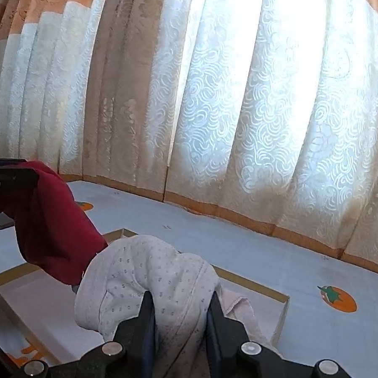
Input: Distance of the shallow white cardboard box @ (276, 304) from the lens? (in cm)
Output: About 31cm.
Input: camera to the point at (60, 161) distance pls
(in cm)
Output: About 84cm.
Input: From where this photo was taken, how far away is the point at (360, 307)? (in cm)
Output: About 34cm.
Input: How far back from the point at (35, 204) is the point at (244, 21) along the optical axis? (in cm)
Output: About 34cm.
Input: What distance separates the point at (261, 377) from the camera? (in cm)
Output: About 5cm.
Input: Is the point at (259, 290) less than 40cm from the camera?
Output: Yes.
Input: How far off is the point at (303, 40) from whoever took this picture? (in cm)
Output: About 48cm.
